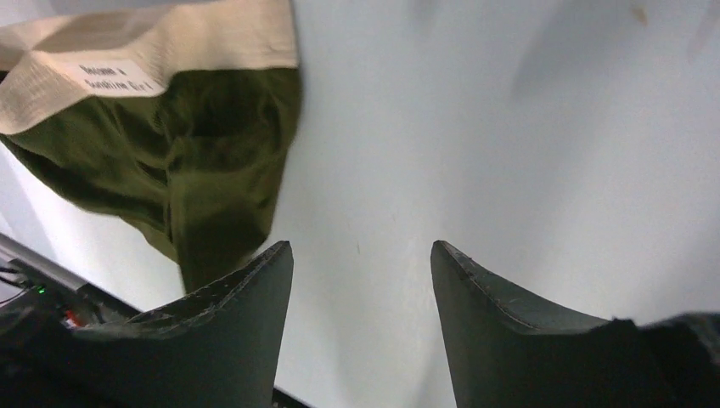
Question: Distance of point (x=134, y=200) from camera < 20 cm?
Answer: no

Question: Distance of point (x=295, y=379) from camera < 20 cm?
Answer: no

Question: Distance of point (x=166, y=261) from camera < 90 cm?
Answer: yes

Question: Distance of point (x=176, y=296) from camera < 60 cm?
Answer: yes

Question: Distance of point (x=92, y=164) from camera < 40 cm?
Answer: yes

